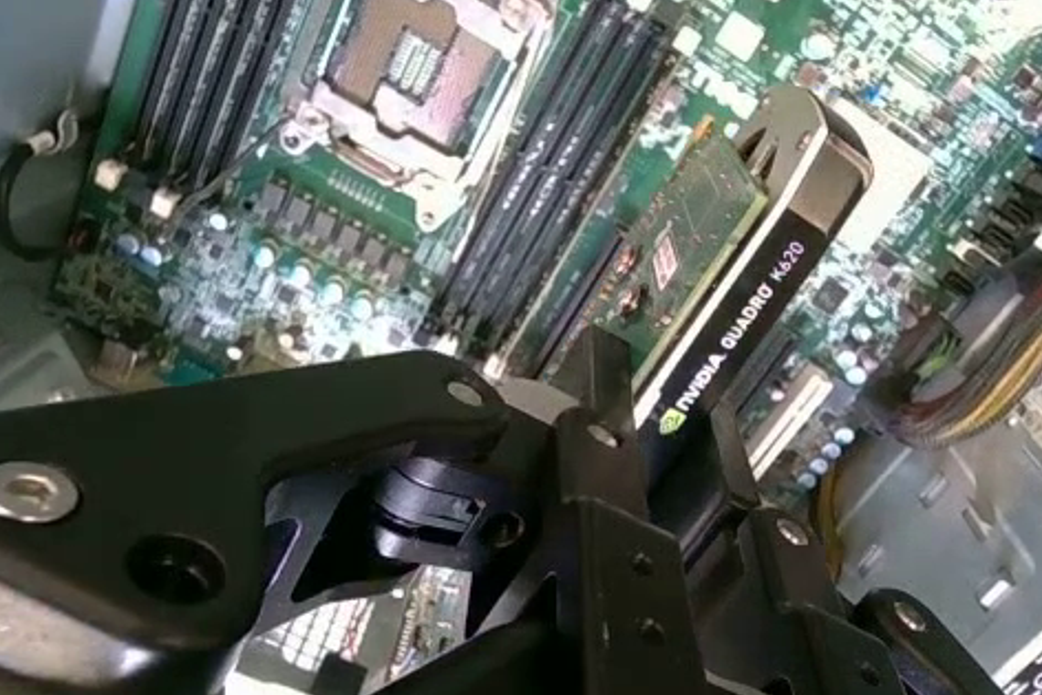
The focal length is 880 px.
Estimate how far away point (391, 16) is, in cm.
30.2
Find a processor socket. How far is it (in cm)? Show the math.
Position in the image: (424, 43)
Opposite edges: (307, 18), (516, 114)
Span in pixels = sqrt((516 - 307)^2 + (114 - 18)^2) = 230 px
Real span: about 7.8 cm
Depth = focal length * real span / span in pixels = 880 * 7.8 / 230 = 29.8 cm
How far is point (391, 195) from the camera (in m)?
0.334
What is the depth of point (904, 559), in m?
0.330
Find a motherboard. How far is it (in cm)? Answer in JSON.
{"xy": [396, 131], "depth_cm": 32.0}
